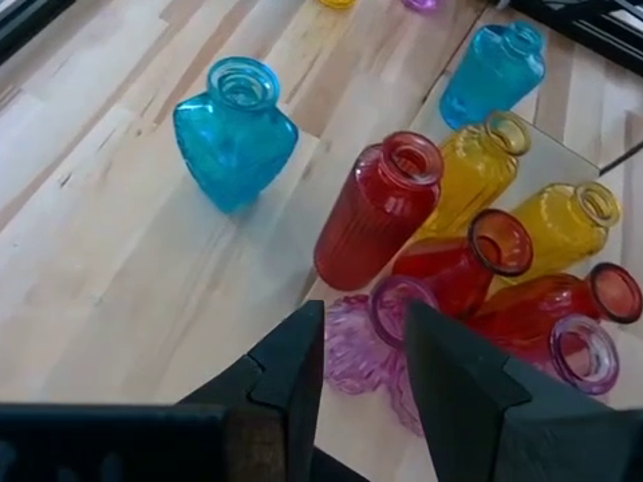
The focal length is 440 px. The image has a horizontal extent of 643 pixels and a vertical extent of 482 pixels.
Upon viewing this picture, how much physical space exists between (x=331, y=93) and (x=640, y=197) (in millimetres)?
401

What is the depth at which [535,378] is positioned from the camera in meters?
0.066

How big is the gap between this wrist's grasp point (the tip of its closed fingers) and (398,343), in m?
0.099

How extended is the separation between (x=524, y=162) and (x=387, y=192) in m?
0.322

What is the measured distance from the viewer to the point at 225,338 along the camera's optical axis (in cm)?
33.2

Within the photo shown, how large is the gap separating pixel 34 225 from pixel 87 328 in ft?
0.303

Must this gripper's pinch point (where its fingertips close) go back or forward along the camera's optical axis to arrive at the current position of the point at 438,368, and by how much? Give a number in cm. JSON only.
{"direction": "back", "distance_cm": 2.9}

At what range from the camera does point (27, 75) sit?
382 mm

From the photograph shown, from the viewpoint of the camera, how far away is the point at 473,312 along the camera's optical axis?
291mm

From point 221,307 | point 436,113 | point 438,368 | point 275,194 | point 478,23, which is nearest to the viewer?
point 438,368

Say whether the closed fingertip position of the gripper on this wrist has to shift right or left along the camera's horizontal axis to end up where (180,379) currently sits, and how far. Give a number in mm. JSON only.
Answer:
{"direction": "left", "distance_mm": 114}

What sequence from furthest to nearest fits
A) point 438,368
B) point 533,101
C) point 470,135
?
point 533,101, point 470,135, point 438,368

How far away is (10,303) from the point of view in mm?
306

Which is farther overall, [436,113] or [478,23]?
[478,23]

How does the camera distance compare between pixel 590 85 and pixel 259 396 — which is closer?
pixel 259 396

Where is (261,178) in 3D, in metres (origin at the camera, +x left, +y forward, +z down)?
(0.045, 0.334, -0.048)

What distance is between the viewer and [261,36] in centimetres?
47.3

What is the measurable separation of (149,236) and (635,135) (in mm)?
619

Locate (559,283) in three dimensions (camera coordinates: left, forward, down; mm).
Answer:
(-143, 256, 25)

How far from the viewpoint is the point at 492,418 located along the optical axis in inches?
2.42

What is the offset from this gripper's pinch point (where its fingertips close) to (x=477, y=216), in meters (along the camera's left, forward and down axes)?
(-0.081, 0.148, -0.035)

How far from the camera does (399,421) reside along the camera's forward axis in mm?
316

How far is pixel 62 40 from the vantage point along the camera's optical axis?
406mm

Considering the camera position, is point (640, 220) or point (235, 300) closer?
point (235, 300)

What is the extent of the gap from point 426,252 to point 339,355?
0.329ft

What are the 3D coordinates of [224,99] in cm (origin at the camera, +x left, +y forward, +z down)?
(6.1, 27.3, -8.8)

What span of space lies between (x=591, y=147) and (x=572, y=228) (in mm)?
311
